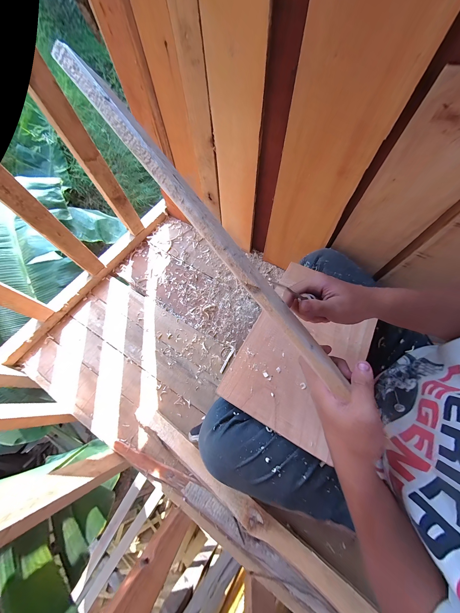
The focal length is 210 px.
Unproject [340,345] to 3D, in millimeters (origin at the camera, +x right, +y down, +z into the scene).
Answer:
(202, 71, 374)

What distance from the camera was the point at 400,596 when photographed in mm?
204

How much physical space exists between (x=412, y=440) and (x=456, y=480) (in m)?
0.071

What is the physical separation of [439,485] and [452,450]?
4.1 centimetres

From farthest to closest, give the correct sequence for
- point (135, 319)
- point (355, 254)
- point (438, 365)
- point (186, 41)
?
point (135, 319) > point (355, 254) > point (186, 41) > point (438, 365)

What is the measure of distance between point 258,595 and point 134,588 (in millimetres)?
278

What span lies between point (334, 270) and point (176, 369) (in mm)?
492

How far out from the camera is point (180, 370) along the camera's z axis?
59.7 centimetres

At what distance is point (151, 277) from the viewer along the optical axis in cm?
72.9

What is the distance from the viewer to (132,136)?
0.192 metres

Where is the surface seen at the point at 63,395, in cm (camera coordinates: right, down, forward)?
(-46.2, 24.7, 57.1)

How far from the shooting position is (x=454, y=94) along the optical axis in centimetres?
25.4

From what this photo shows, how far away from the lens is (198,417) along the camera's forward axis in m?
0.543

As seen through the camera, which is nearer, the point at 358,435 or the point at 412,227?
the point at 358,435

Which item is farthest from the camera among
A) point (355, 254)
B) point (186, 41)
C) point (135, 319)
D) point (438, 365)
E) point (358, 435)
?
point (135, 319)

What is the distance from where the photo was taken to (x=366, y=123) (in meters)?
0.317

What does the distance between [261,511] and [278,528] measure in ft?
0.134

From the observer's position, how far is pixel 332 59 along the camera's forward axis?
0.955 ft

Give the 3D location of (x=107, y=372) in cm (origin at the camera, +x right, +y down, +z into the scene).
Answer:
(-35.7, 19.3, 60.2)

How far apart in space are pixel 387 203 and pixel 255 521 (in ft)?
2.226

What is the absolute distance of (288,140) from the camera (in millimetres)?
395

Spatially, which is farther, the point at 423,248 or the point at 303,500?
the point at 423,248
